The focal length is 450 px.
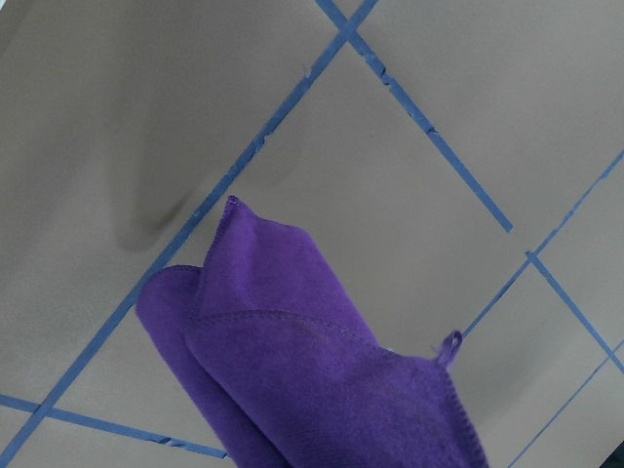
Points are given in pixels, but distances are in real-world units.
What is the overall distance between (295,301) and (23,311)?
209 mm

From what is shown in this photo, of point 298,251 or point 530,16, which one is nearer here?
point 298,251

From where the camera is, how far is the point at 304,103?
36.2 centimetres

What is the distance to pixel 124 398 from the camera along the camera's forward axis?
0.41 meters

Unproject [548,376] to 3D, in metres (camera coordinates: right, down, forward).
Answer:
(0.394, 0.234, 0.756)

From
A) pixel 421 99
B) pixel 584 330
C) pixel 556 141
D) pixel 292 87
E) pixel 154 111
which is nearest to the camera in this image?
pixel 154 111

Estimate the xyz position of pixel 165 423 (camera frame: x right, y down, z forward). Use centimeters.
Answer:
(-14.3, 18.2, 44.0)

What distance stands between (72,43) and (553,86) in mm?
445

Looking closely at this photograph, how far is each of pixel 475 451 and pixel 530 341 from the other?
1.704 feet

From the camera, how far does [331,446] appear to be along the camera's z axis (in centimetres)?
20.2

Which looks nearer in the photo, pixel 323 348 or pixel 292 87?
pixel 323 348

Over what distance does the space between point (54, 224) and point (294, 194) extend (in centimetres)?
18.5

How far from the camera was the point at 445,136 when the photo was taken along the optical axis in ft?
1.44

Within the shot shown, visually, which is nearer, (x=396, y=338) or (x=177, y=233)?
(x=177, y=233)

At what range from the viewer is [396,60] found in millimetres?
380

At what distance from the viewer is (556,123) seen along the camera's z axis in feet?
1.64

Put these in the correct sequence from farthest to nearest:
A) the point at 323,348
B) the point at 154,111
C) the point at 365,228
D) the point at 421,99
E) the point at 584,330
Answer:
the point at 584,330, the point at 365,228, the point at 421,99, the point at 154,111, the point at 323,348

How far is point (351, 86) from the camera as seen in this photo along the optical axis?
1.222 feet

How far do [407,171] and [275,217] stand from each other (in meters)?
0.14

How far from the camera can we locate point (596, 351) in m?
0.80

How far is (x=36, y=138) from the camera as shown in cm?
29.3

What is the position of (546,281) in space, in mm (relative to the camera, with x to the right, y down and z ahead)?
(323, 62, 626)

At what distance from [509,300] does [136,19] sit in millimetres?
541
